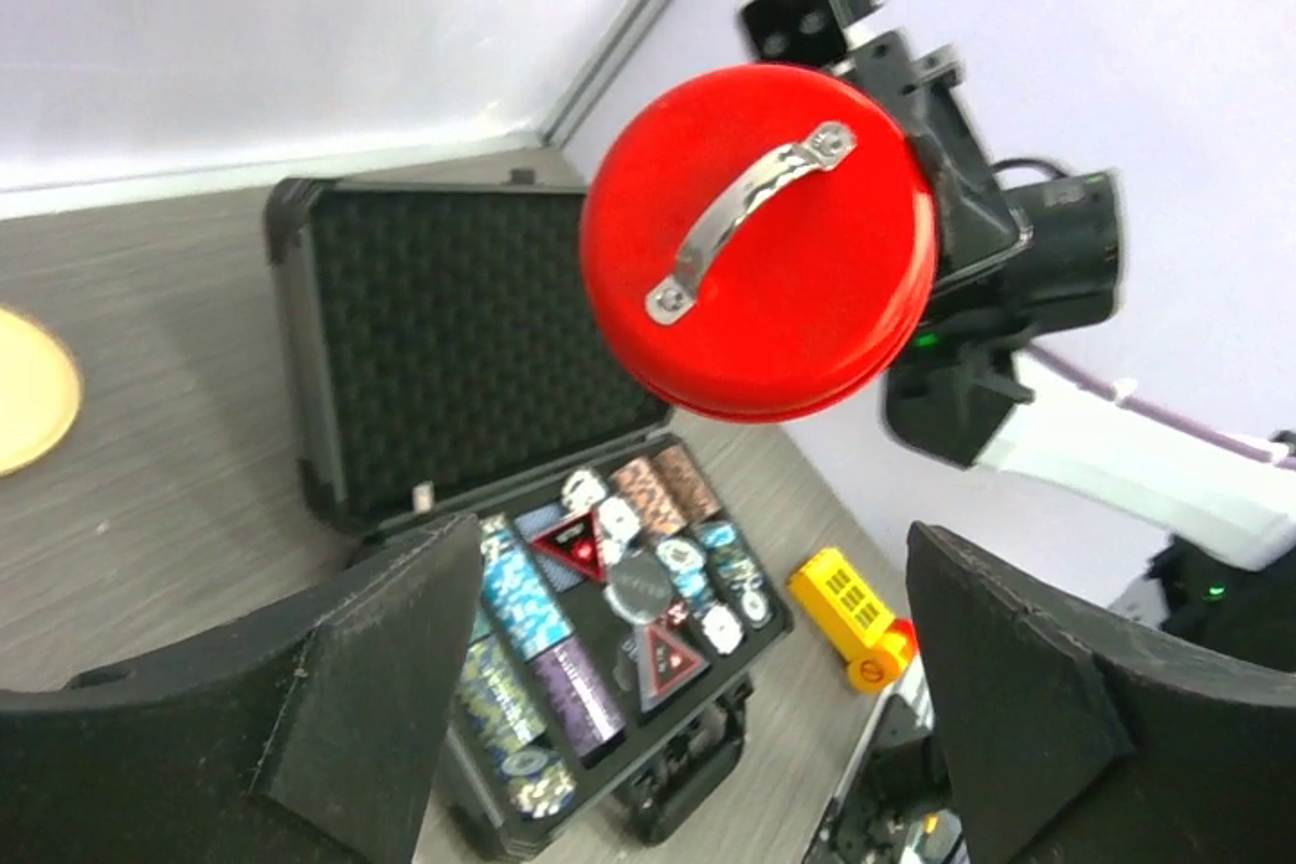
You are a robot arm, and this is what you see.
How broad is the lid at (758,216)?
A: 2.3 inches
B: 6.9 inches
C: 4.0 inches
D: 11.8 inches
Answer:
C
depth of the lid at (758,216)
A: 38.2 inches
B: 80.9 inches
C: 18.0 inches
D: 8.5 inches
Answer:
D
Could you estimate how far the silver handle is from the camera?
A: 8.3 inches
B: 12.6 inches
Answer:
A
